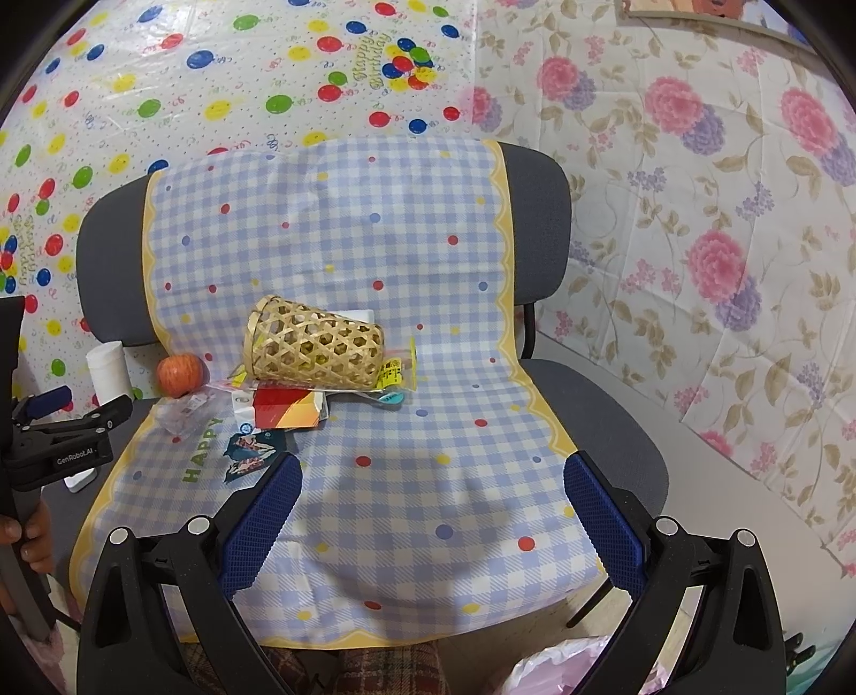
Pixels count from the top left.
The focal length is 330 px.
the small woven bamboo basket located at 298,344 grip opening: 77 millimetres
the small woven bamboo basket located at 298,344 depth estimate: 298 millimetres
